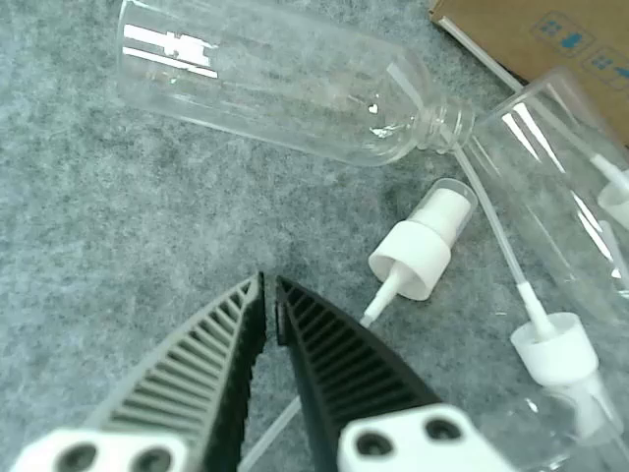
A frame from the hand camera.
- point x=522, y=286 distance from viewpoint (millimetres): 162
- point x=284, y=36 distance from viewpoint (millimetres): 187
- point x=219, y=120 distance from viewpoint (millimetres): 171
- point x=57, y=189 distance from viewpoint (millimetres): 154
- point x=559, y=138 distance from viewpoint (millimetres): 158
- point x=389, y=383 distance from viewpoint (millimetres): 91
